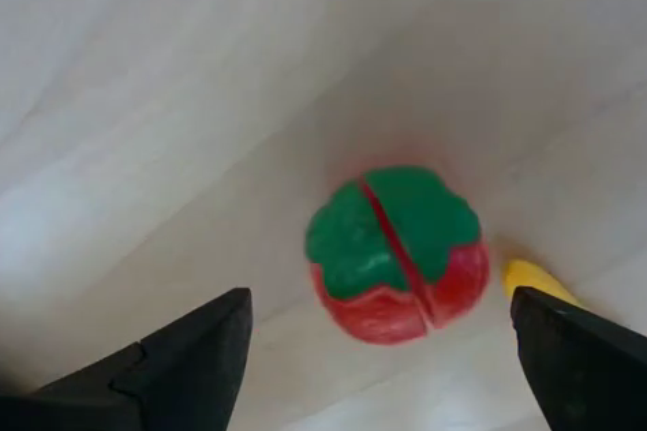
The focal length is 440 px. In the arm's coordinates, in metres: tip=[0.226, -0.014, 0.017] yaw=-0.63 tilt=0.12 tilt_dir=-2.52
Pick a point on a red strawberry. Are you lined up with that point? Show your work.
Red strawberry: at (396, 257)
Spot straight below the gripper: (368, 297)
Gap right in the picture ≈ 0.007 m
Gap up in the picture ≈ 0.010 m
Picture right, in the arm's axes = (cos(yaw), sin(yaw)) = (cos(-0.63), sin(-0.63)) = (0.808, -0.589)
Picture up, in the arm's axes = (-sin(yaw), cos(yaw)) = (0.589, 0.808)
Move = gap right · picture right + gap up · picture up = 0.007 · (0.808, -0.589) + 0.010 · (0.589, 0.808) = (0.012, 0.004) m
Target = tip + move = (0.226, -0.014) + (0.012, 0.004) = (0.238, -0.010) m
Length of the move = √(0.012² + 0.004²) = 0.013 m
Lined up (within 0.02 m)? 0.013 < 0.02, so yes
